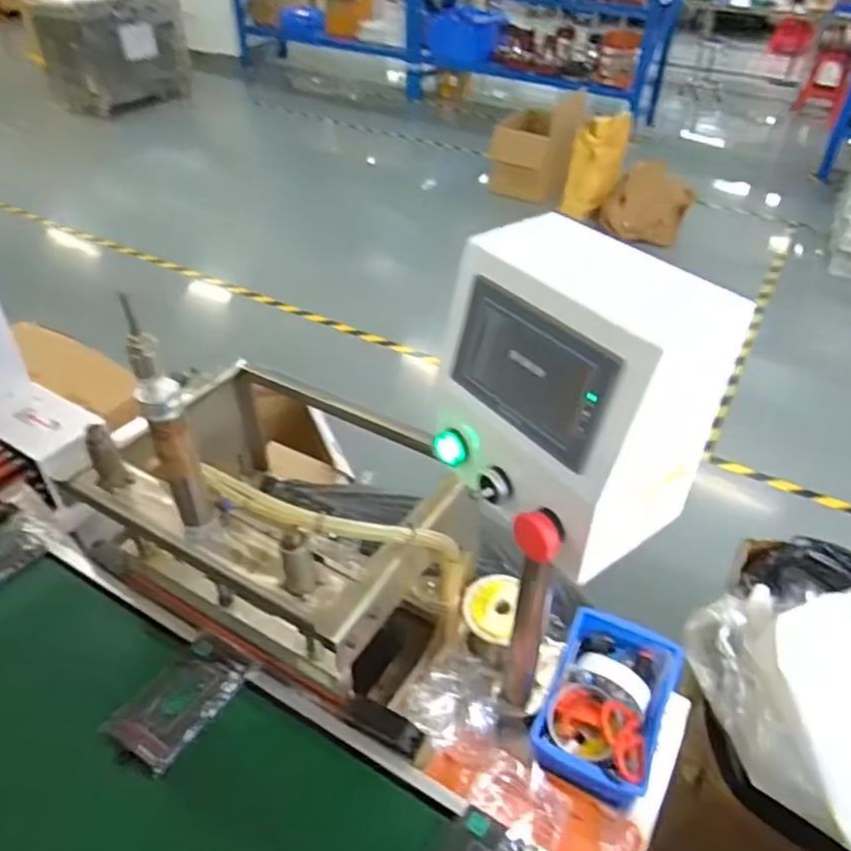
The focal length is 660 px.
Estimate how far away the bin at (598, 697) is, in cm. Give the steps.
Opposite edges: (640, 625), (575, 786)
Actual size ≈ 21.1 cm
Size in pixels = √((640 - 575)² + (786 - 625)²) = 174 px
Depth = focal length · actual size / size in pixels = 660 · 21.1 / 174 = 80.0 cm
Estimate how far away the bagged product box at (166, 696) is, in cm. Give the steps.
Opposite edges: (229, 647), (128, 755)
Actual size ≈ 16.6 cm
Size in pixels = √((229 - 128)² + (755 - 647)²) = 148 px
Depth = focal length · actual size / size in pixels = 660 · 16.6 / 148 = 74.0 cm
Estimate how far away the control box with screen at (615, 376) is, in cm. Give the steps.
Opposite edges: (681, 268), (565, 576)
Actual size ≈ 25.2 cm
Size in pixels = √((681 - 565)² + (576 - 268)²) = 329 px
Depth = focal length · actual size / size in pixels = 660 · 25.2 / 329 = 50.6 cm
